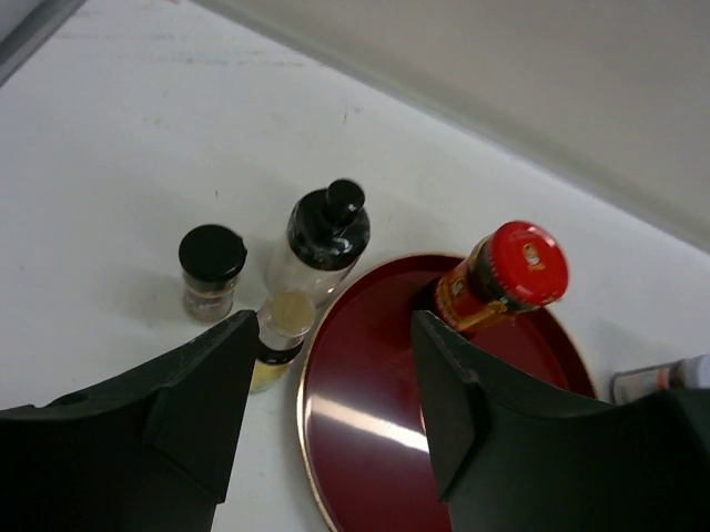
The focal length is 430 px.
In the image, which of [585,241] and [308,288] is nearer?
[308,288]

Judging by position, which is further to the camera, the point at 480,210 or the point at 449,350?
the point at 480,210

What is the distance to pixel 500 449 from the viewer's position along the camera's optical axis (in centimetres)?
6.4

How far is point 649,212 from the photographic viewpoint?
0.605 m

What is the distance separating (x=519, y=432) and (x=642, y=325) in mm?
570

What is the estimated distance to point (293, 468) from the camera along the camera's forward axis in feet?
1.100

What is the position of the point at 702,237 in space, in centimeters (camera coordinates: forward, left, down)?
(62.0, -51.6, -5.0)

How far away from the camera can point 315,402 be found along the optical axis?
35.7 centimetres

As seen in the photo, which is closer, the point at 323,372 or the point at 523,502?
the point at 523,502

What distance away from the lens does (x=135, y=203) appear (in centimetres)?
37.6

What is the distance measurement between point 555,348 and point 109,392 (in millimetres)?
457

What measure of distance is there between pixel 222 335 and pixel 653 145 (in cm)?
59.8

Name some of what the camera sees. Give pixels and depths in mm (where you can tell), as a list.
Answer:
- clear black-capped bottle (322, 238)
- slim yellowish bottle (277, 333): 218 mm
- small black-capped jar (211, 272): 266 mm

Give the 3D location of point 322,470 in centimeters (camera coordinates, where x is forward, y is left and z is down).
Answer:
(33.8, 1.9, 15.6)

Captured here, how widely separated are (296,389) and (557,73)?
437mm

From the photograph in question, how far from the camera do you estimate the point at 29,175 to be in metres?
0.357

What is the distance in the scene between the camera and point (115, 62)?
425 mm

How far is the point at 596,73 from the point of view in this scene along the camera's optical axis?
0.464 meters
